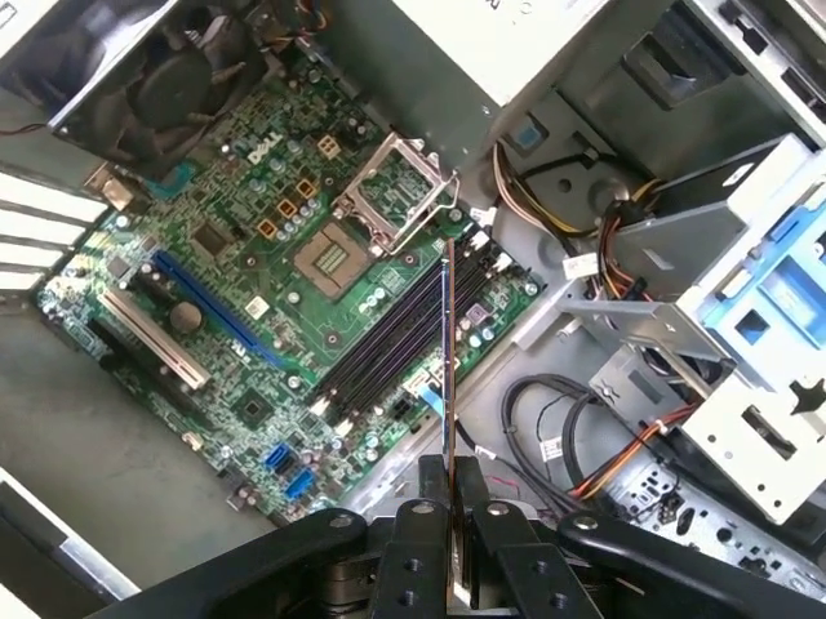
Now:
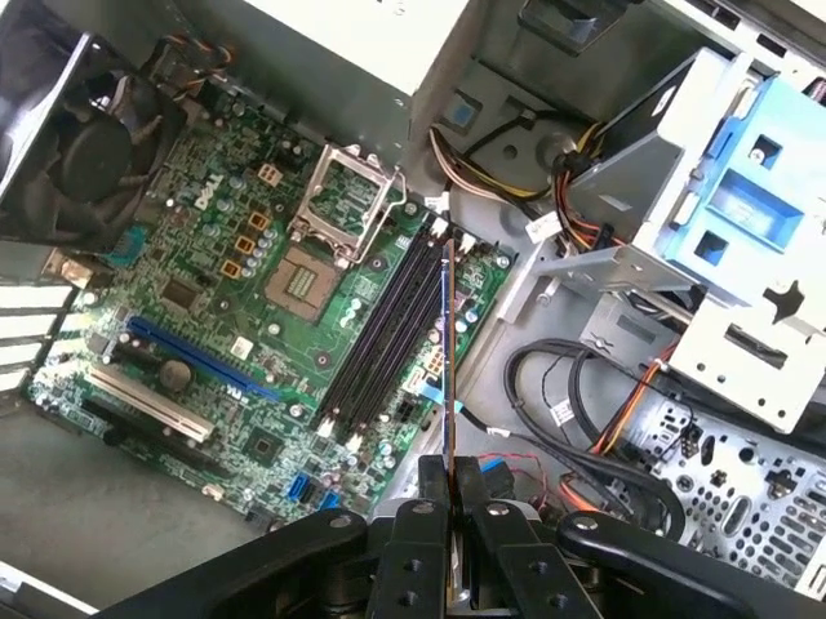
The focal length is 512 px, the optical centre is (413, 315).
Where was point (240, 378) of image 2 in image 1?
[248, 336]
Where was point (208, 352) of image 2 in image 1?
[223, 303]
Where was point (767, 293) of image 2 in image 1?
[793, 384]
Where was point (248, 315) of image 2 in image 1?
[271, 277]
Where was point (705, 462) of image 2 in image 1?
[680, 532]
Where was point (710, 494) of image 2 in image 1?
hidden
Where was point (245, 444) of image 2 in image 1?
[236, 402]
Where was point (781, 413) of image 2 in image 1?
[777, 503]
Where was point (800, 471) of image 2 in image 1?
[776, 564]
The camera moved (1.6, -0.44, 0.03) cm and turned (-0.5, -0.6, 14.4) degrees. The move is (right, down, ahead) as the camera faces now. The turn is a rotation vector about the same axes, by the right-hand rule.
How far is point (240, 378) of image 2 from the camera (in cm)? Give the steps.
In image 1: (248, 336)
Lens distortion: small
Corrected for the turn = (248, 336) rotated by (0.5, 0.6, -14.4) degrees = (264, 371)
Shift in x = 264 − 240 = 24 px
Pixels from centre = 264 − 413 = -149 px
Depth = (focal length × move right − pixels from centre × move ahead) / shift = (512 × 1.6 − (-149) × 0.03) / 24 = (819.2 − (-4.47)) / 24 = 823.67 / 24 = 34.3 cm
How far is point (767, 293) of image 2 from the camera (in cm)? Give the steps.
In image 1: (793, 384)
Lens distortion: small
Corrected for the turn = (793, 384) rotated by (0.5, 0.6, -14.4) degrees = (806, 282)
Shift in x = 806 − 767 = 39 px
Pixels from centre = 806 − 413 = 393 px
Depth = (focal length × move right − pixels from centre × move ahead) / shift = (512 × 1.6 − 393 × 0.03) / 39 = (819.2 − 11.79) / 39 = 807.41 / 39 = 20.7 cm
